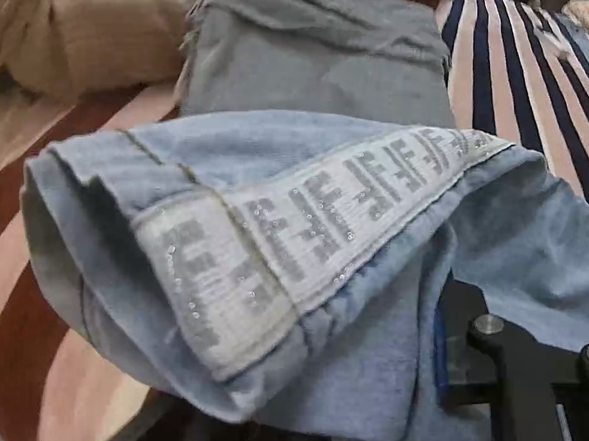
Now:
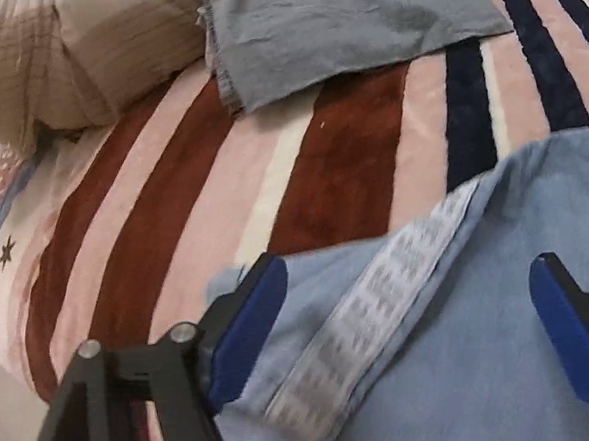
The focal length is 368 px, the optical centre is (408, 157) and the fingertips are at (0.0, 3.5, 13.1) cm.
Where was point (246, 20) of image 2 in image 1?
[223, 85]
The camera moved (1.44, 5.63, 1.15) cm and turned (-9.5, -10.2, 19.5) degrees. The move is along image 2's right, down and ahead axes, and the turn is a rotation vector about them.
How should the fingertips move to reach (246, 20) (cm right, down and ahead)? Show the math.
Same point in image 1: (223, 85)
Lens distortion: too large to triangulate
Estimated depth ≈ 27.0 cm
Right of the camera ≈ -13.5 cm
Down from the camera ≈ -11.5 cm
From the fingertips = (right, down, depth) - fingertips = (-13.5, -11.5, 27.0) - (0.0, 3.5, 13.1) = (-13.5, -15.0, 13.9) cm
Would closing now pinch that exact spot? no
